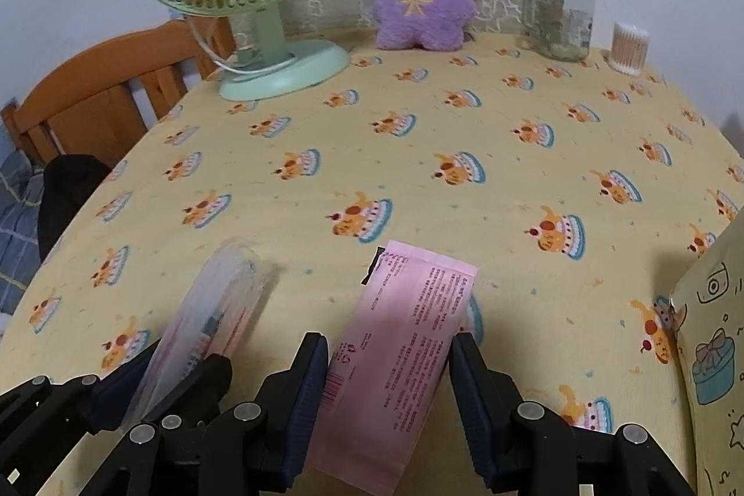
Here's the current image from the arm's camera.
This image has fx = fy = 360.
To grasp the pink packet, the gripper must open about 36 mm.
